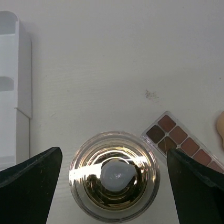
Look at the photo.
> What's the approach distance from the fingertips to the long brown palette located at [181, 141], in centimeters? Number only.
7.2
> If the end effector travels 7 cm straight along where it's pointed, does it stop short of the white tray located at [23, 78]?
Yes
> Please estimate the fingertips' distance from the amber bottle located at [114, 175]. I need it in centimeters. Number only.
5.0
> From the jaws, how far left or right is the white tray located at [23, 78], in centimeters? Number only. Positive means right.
-11.5
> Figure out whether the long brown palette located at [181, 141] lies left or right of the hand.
right
